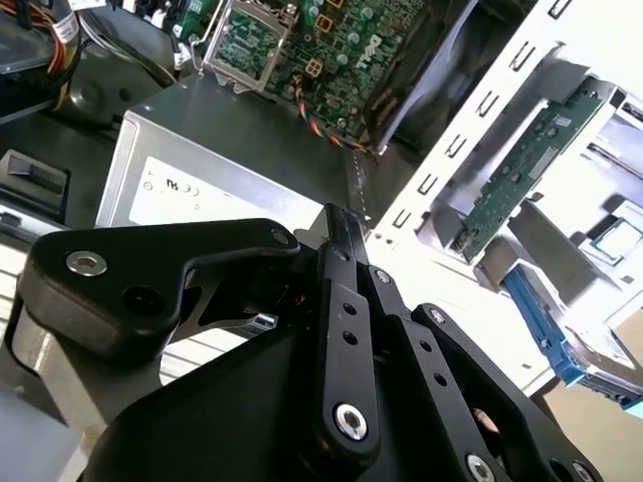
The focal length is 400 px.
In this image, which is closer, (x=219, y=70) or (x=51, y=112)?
(x=219, y=70)

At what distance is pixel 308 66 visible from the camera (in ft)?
0.991

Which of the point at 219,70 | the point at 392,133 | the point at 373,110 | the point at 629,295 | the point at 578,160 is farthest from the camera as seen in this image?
the point at 629,295

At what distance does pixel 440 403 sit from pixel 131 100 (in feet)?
1.182

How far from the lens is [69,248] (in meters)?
0.072

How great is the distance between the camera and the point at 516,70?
16.8cm

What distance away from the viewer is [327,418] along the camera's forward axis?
0.060 m

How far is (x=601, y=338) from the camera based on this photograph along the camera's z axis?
346mm

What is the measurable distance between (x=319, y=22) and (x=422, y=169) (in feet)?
0.554

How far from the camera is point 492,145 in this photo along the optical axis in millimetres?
355

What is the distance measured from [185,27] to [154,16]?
23 millimetres

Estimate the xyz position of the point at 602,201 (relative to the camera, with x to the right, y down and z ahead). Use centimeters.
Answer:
(27.1, -3.7, 37.8)

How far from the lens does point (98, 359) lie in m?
0.067

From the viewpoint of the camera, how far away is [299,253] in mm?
112

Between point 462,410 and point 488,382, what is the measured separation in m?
0.025

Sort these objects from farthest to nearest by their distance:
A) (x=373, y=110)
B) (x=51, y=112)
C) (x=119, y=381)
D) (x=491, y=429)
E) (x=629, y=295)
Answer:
(x=629, y=295)
(x=51, y=112)
(x=373, y=110)
(x=491, y=429)
(x=119, y=381)

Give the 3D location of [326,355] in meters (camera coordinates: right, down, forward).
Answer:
(0.001, 0.021, 0.073)

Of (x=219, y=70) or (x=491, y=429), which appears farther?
(x=219, y=70)

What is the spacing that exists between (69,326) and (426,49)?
0.199m

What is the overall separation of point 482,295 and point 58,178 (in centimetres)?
41.4

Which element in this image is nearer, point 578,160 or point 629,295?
point 578,160

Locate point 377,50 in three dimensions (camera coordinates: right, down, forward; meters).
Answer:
(0.044, -0.147, 0.306)

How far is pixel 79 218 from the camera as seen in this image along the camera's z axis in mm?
243
